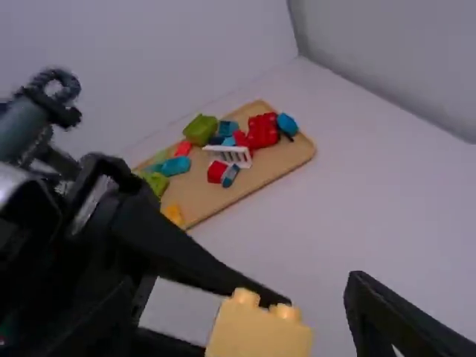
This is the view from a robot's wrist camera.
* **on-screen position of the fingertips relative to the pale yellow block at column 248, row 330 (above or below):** above
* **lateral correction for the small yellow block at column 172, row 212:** 11.8 cm to the left
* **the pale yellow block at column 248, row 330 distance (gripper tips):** 1.3 cm
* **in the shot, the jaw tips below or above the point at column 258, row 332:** above
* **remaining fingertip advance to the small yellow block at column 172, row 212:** 36.5 cm
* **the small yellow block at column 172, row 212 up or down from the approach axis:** down
